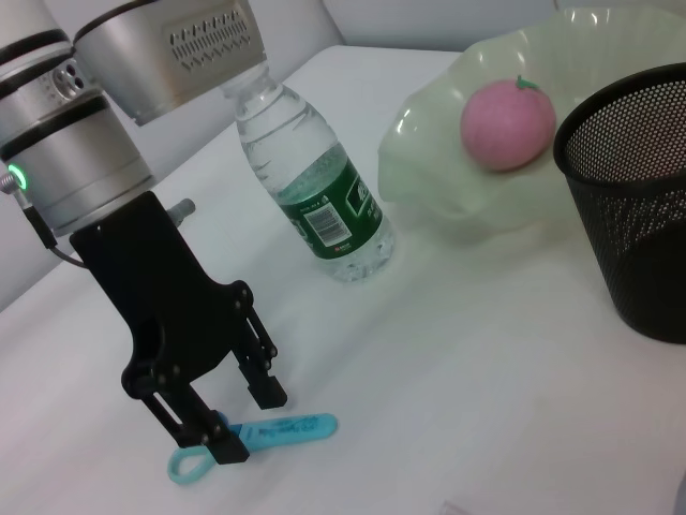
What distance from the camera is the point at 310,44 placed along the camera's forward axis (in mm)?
888

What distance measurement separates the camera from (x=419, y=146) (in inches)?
19.76

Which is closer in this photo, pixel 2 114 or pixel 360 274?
pixel 2 114

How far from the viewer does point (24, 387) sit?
615 millimetres

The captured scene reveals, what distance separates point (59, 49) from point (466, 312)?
25.9 cm

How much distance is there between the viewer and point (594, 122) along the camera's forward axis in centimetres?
31.2

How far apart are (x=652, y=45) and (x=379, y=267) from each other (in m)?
0.233

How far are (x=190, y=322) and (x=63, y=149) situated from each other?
101 mm

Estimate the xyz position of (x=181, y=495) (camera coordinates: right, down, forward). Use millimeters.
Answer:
(-105, 146, 406)

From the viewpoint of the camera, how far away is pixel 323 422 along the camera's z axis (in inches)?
15.07

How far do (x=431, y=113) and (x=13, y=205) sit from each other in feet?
1.744

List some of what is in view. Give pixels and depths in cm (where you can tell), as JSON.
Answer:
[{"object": "pen holder", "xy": [632, 203], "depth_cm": 26.3}, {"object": "fruit plate", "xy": [428, 182], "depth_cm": 47.7}, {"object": "blue blade cover", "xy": [282, 432], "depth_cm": 39.1}, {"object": "pink peach", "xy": [509, 124], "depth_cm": 44.1}, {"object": "water bottle", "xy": [317, 199]}]

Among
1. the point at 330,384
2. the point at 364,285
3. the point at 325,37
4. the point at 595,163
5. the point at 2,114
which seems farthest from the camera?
the point at 325,37

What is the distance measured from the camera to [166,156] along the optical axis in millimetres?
853

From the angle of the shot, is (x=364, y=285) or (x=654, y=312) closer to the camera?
(x=654, y=312)

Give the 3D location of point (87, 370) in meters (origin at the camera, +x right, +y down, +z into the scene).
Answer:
(-0.232, 0.098, 0.577)

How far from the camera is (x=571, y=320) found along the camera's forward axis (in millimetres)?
354

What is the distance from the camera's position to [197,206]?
720mm
